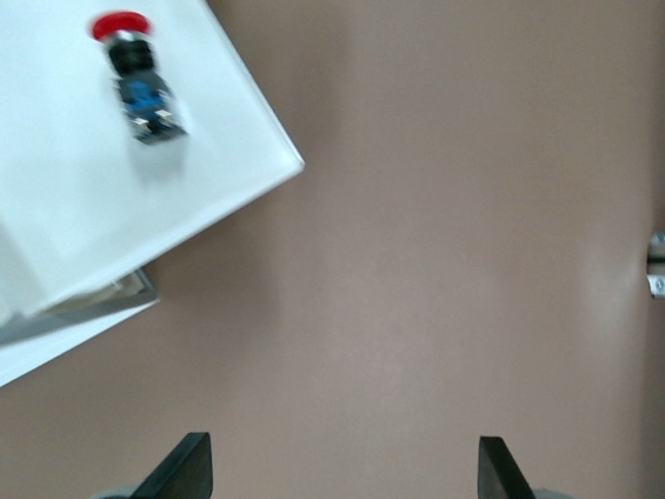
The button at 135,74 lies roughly 28 cm from the fingertips.
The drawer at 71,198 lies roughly 29 cm from the fingertips.
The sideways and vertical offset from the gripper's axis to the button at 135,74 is 15 cm left and 18 cm up.
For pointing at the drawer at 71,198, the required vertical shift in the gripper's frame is up.
